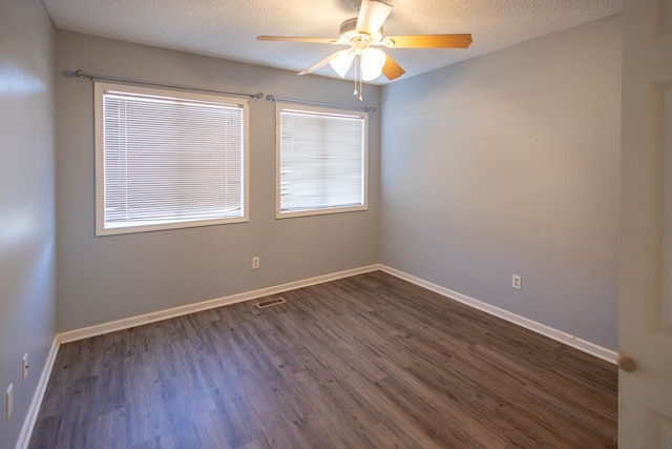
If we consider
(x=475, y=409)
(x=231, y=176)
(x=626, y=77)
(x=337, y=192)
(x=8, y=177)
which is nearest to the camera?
(x=626, y=77)

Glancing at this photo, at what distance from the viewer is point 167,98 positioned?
10.3ft

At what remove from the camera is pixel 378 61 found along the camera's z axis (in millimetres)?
2197

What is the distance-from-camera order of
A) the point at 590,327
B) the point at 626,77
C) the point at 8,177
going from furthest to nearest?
the point at 590,327 > the point at 8,177 > the point at 626,77

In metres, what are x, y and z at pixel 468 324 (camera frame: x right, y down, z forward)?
(1.20, 0.90, 3.15)

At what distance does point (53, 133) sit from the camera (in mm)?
2557

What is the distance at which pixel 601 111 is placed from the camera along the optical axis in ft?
8.23

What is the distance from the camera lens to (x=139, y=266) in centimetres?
312

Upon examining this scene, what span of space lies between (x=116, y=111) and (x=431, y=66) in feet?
9.76

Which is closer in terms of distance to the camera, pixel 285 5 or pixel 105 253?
pixel 285 5

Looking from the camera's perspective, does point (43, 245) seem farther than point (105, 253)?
No

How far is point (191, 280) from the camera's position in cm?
339

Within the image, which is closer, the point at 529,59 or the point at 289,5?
the point at 289,5

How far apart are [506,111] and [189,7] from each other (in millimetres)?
2656

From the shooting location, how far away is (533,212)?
299 centimetres

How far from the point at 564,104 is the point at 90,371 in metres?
3.98

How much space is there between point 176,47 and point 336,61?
1664mm

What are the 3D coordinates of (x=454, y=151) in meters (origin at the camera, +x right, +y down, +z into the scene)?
(1.22, -0.75, 3.62)

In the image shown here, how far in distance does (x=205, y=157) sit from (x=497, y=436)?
3158 mm

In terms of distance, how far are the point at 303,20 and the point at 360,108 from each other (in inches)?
77.1

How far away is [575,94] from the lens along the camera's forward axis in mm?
2643

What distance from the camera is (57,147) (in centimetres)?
269

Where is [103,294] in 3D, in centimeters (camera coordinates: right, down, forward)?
(-198, 60, 298)
